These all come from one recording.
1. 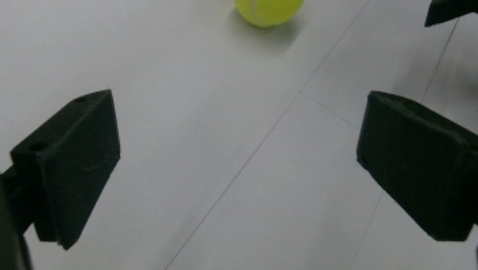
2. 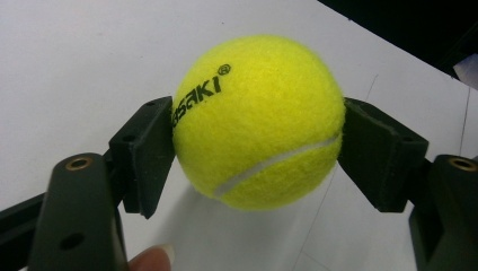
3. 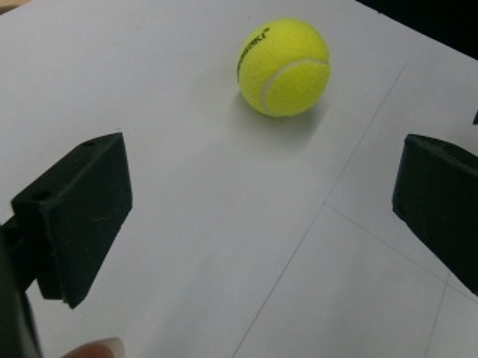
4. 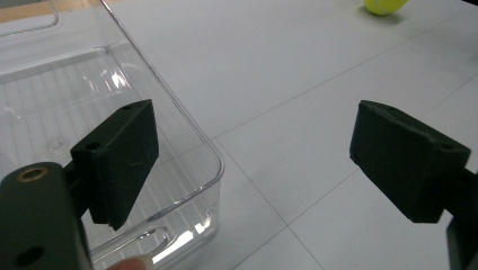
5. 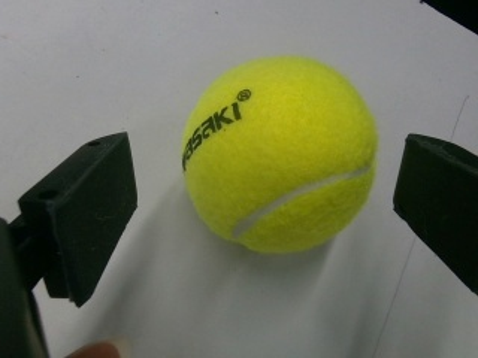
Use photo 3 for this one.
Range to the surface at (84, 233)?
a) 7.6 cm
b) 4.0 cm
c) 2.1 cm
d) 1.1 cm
a
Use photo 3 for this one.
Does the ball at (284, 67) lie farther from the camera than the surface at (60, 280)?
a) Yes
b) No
a
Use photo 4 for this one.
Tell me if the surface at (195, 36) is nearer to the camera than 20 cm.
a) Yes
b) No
b
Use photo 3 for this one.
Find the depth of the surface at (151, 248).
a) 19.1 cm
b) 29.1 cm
a
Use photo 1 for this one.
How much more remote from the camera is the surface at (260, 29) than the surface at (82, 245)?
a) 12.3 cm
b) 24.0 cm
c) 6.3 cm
a
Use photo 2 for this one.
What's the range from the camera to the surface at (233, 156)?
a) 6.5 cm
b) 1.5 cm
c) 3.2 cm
a
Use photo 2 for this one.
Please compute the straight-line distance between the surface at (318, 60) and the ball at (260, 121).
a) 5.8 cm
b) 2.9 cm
b
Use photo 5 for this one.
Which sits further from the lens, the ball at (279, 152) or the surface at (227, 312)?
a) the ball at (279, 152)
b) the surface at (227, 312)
b
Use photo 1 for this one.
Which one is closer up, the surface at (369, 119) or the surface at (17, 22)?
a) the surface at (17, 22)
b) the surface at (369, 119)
b
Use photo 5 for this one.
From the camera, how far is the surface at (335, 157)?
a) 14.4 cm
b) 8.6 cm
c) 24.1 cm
b
